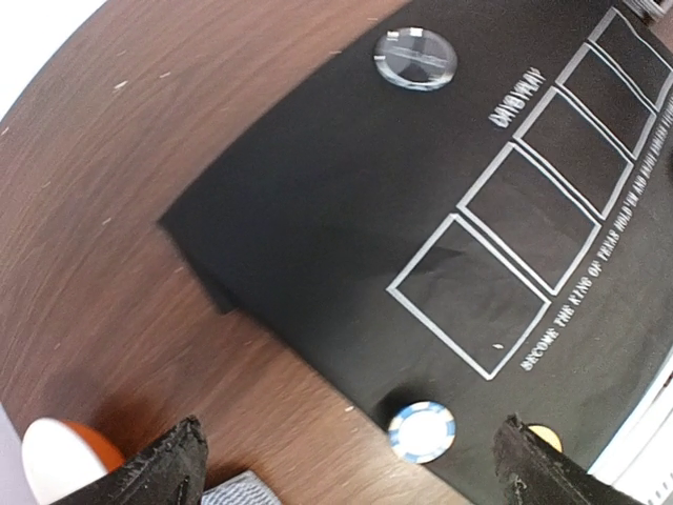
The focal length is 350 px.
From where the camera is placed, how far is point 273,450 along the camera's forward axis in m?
0.229

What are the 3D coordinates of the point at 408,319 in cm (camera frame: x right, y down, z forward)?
(4.1, 3.7, 22.9)

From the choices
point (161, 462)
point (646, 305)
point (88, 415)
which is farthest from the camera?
point (88, 415)

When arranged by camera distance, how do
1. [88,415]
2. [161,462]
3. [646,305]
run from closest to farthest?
[161,462] < [646,305] < [88,415]

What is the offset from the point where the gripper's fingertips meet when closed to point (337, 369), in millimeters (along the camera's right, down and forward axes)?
(-7, 18, 132)

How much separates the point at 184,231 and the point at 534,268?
0.250m

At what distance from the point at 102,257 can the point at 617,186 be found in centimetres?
43.8

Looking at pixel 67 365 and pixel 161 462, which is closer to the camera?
pixel 161 462

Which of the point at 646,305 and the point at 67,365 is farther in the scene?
the point at 67,365

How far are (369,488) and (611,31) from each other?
47.3cm

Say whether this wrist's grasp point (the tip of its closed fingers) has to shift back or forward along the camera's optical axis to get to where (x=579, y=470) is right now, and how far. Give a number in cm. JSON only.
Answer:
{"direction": "back", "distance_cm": 3.5}

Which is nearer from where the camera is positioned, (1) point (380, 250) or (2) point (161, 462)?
(2) point (161, 462)

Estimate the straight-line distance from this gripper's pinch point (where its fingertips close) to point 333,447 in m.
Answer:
0.155

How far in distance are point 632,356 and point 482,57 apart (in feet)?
0.900

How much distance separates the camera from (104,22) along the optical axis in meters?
0.288

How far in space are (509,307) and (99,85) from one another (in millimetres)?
432

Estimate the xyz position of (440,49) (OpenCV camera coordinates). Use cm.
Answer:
(7.6, -17.4, 24.6)

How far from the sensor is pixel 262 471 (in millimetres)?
228

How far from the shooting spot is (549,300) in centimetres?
22.5

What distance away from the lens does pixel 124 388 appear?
0.789ft

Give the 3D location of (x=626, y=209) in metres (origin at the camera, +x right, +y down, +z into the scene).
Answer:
(0.231, -0.044, 0.227)

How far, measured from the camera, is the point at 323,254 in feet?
0.769

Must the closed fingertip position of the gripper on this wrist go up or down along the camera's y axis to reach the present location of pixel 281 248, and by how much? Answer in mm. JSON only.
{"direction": "up", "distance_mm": 62}

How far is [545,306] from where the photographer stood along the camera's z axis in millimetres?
224

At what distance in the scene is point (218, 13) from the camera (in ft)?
0.895

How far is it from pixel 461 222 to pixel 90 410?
13.66 inches

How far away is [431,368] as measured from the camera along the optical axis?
22.5cm
